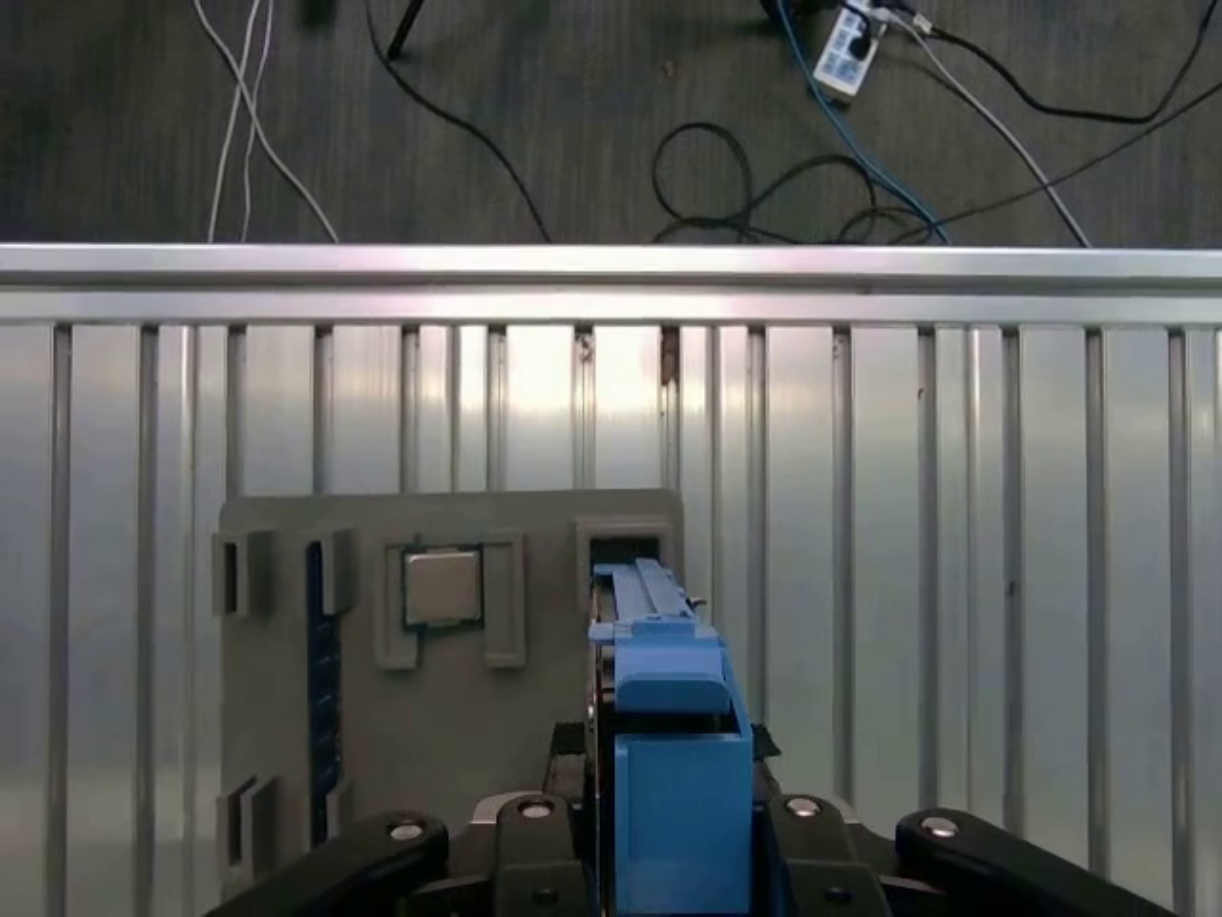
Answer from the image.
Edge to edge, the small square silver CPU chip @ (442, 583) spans 3.2 centimetres.
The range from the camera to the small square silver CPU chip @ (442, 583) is 33.0 centimetres.
